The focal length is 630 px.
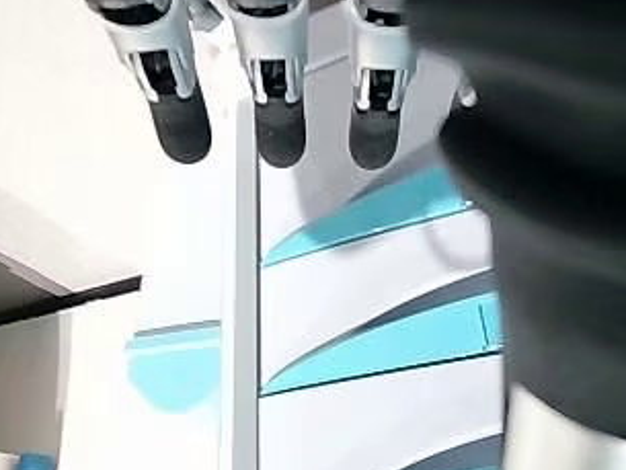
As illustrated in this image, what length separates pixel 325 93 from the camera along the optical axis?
59.6 centimetres

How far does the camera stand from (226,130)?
25.74 inches

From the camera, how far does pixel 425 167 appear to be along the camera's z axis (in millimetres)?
487

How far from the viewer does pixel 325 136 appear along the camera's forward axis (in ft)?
1.850
